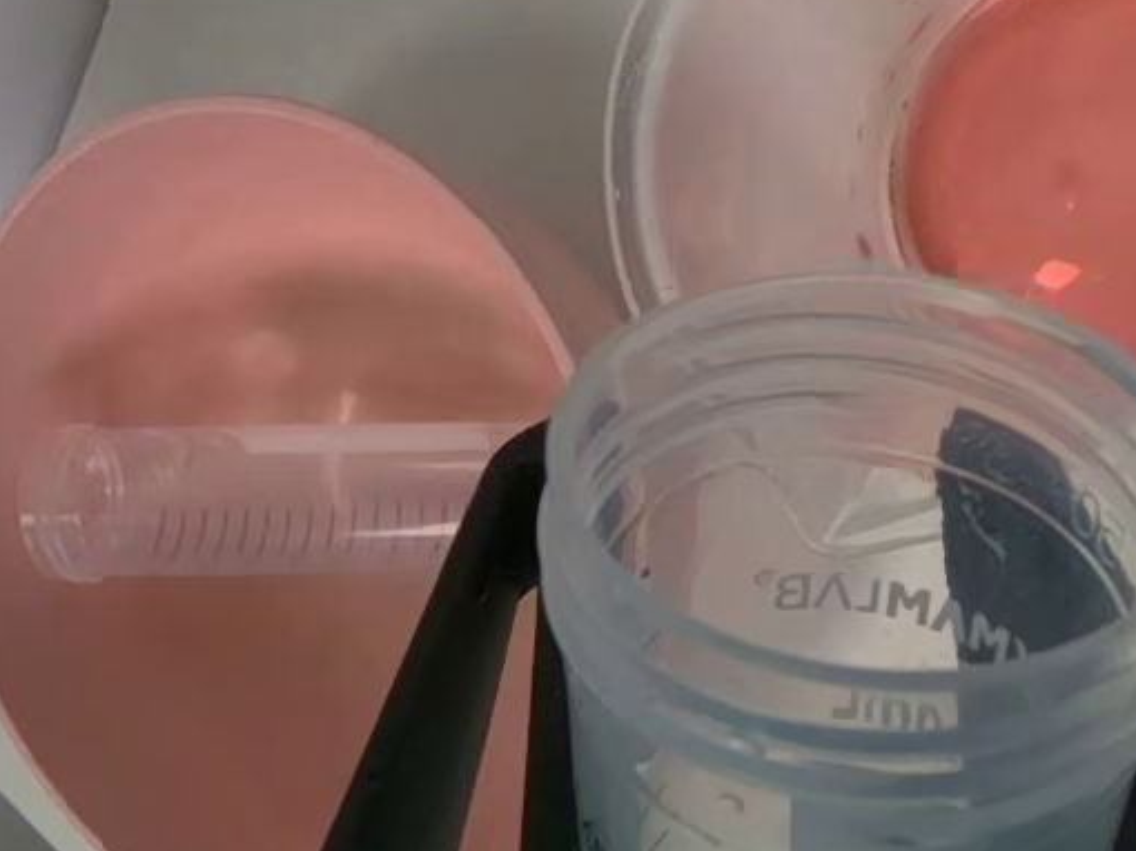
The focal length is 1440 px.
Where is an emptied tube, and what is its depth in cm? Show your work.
Position in the image: (259, 495)
Opposite edges: (256, 427), (258, 576)
Size in the image = √((258 - 256)² + (576 - 427)²) = 149 px
True size ≈ 2.9 cm
Depth = focal length · true size / size in the image = 1440 · 2.9 / 149 = 28.0 cm
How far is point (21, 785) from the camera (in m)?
0.410
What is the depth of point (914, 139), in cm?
26.0
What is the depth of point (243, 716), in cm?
30.1
